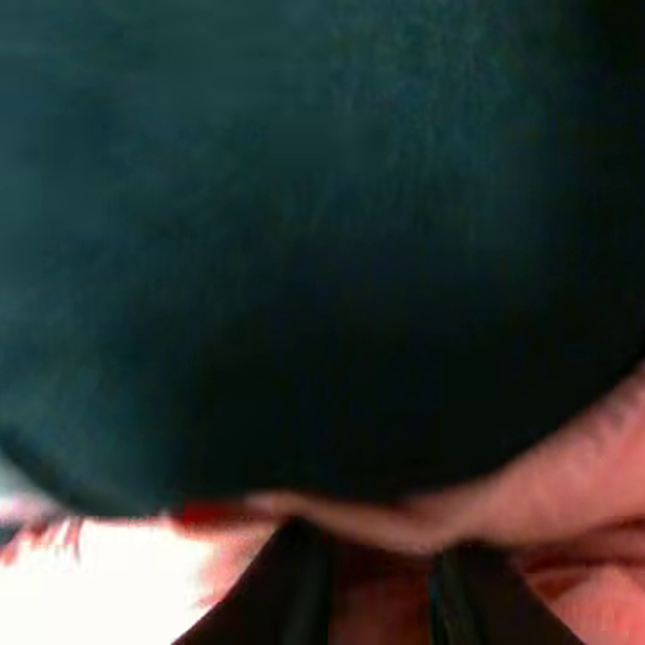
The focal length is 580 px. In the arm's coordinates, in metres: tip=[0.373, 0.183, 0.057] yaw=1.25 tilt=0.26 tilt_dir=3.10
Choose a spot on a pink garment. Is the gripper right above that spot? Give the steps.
Pink garment: at (606, 504)
Spot straight below the gripper: (378, 533)
Offset right in the image: about 0.032 m
Offset up in the image: about 0.013 m
Image right, in the arm's axes = (cos(yaw), sin(yaw)) = (cos(1.25), sin(1.25)) = (0.315, 0.949)
Image up, in the arm's axes = (-sin(yaw), cos(yaw)) = (-0.949, 0.315)
Move = offset right * image right + offset up * image up = 0.032 * (0.315, 0.949) + 0.013 * (-0.949, 0.315) = (-0.002, 0.034) m
Target = tip + move = (0.373, 0.183) + (-0.002, 0.034) = (0.371, 0.217) m
Distance to move = sqrt((-0.002)^2 + 0.034^2) = 0.034 m
Lined up (within 0.02 m)? 0.034 >= 0.02, so no
